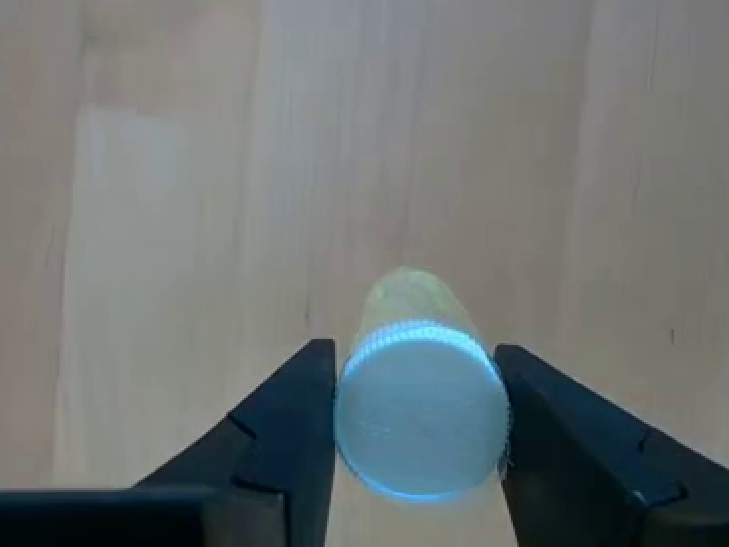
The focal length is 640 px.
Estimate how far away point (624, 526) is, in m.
0.061
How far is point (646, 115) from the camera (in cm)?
18.3
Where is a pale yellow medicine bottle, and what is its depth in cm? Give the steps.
Location: (416, 395)
Opposite edges: (338, 378), (506, 392)
Span in the image = sqrt((506 - 338)**2 + (392 - 378)**2) = 169 px
Real span ~ 2.4 cm
Depth = focal length * real span / span in the image = 640 * 2.4 / 169 = 9.1 cm
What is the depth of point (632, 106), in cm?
18.3
